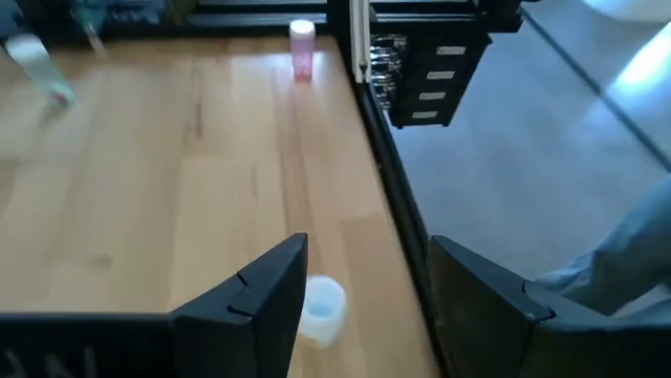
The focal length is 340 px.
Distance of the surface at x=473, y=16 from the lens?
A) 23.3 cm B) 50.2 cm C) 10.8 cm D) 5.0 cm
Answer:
B
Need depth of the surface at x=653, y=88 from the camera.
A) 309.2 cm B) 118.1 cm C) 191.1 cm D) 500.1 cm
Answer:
C
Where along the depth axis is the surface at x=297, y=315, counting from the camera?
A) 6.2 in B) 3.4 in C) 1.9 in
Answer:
B
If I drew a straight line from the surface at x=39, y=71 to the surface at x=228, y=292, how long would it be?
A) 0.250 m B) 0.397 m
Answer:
B
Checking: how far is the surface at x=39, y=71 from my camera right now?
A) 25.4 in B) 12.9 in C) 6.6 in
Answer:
B
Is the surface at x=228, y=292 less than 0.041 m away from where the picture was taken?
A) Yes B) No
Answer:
B
